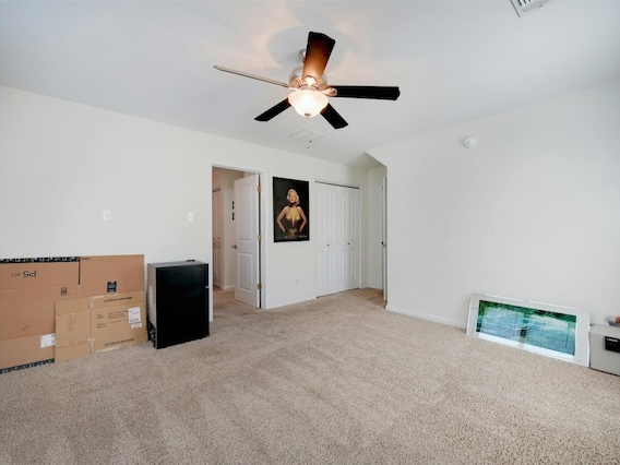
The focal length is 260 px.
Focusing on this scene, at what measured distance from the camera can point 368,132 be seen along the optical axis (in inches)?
139

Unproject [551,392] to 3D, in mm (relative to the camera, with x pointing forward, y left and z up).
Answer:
(1927, -1862, -1228)

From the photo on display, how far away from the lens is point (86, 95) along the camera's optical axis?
2.71 m

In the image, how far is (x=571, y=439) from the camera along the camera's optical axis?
1.48 metres

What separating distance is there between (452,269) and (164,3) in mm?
3801

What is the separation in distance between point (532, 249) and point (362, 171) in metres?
3.49

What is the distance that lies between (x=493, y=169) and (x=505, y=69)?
49.6 inches

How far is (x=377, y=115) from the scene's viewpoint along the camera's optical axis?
2989mm

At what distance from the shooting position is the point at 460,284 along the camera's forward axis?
335cm

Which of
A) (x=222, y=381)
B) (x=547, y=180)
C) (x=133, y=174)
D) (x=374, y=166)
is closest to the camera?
(x=222, y=381)

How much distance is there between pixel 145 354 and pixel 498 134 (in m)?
4.57

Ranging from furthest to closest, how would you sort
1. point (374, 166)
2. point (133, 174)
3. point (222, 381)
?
1. point (374, 166)
2. point (133, 174)
3. point (222, 381)

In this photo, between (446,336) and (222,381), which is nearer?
(222,381)

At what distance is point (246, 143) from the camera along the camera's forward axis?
4.04 metres

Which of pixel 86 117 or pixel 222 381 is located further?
pixel 86 117

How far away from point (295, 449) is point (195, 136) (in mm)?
3576

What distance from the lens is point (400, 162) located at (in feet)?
13.1

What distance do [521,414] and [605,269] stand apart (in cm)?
179

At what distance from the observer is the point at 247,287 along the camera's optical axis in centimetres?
461

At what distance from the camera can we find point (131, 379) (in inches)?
88.9

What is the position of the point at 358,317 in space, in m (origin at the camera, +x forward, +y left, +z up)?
(3.77, -0.72, -1.23)

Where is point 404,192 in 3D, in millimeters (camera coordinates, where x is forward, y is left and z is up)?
(3956, -1460, 608)

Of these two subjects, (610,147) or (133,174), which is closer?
(610,147)
